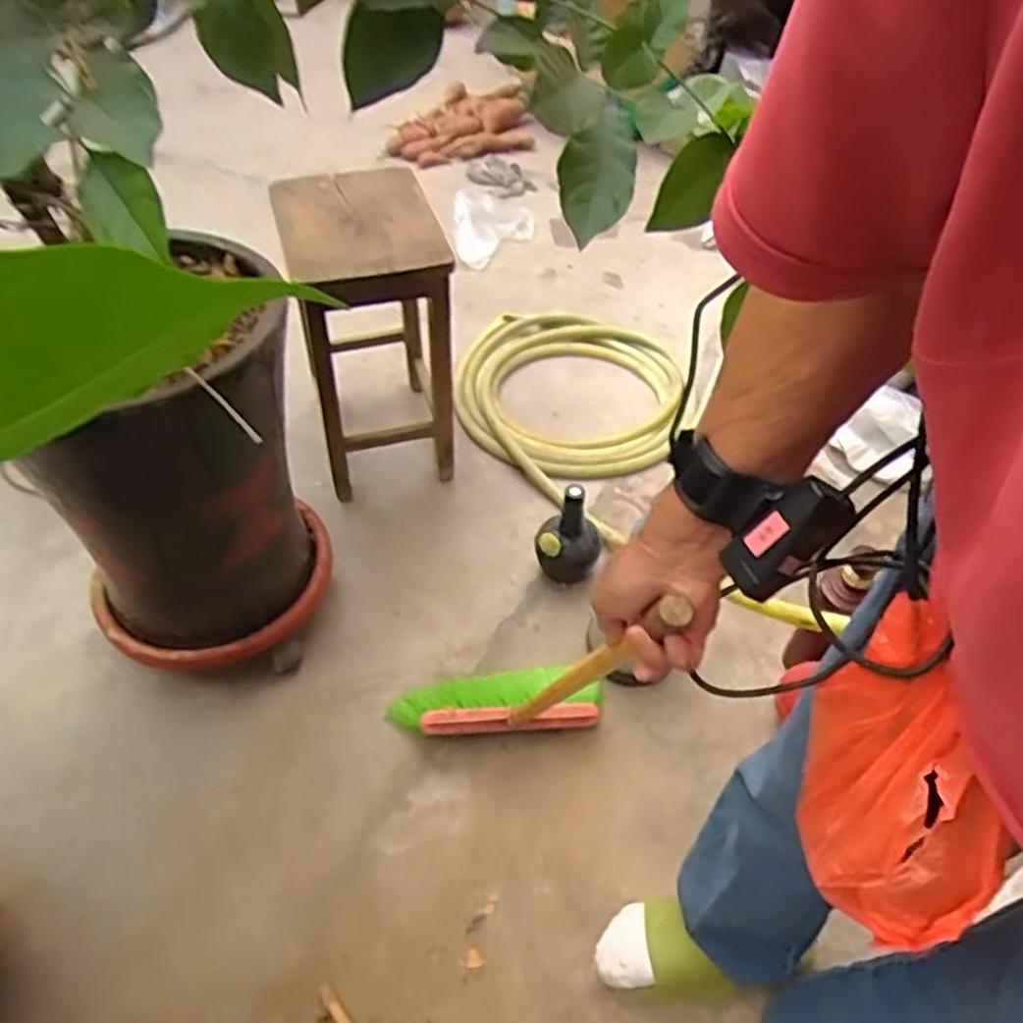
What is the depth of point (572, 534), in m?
1.191
